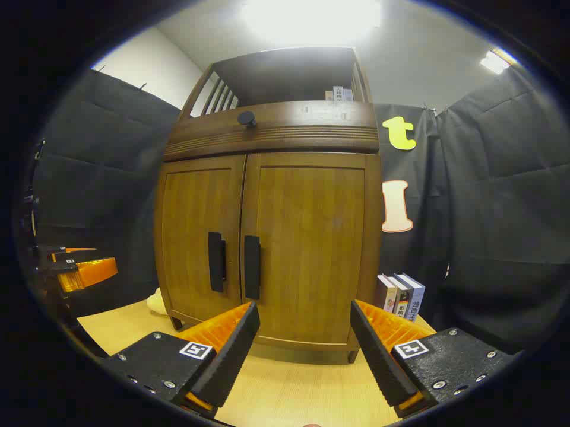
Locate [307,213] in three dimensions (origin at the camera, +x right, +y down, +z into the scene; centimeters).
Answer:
(3.8, -0.1, 31.6)

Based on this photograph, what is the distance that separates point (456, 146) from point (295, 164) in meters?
0.85

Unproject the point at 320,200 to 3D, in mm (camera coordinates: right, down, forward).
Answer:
(59, -26, 313)

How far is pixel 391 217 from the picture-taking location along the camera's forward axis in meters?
0.70

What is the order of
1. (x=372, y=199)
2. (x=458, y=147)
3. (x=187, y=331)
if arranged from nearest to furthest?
(x=187, y=331)
(x=372, y=199)
(x=458, y=147)

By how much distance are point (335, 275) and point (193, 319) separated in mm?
359

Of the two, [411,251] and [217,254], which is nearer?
[217,254]

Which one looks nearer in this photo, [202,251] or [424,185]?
[202,251]

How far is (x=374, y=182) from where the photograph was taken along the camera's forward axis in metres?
0.29

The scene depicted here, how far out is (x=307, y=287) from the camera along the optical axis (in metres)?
0.31

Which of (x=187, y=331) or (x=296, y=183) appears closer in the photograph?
(x=187, y=331)

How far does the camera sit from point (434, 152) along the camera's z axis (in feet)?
2.21

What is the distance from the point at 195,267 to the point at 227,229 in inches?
5.05

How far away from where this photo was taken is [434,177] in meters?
0.66

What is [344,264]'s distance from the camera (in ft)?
0.97

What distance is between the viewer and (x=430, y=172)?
672 mm

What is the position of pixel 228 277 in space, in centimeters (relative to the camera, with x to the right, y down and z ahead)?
(-11.1, 13.8, 33.9)

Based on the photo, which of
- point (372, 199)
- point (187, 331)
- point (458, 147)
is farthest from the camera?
point (458, 147)

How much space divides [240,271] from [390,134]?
95.7cm

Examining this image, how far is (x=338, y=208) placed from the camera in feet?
1.00

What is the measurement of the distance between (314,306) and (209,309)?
0.761ft

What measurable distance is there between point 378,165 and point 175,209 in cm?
42.6

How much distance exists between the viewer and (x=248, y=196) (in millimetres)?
342
